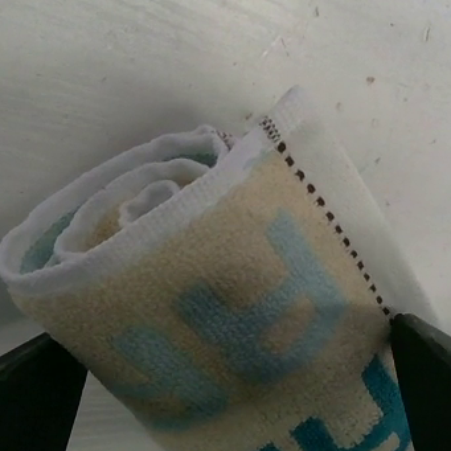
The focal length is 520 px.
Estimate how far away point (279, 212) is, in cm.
11.5
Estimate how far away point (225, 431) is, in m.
0.138
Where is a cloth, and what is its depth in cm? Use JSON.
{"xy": [199, 269], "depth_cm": 11.2}
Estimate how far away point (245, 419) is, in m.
0.137
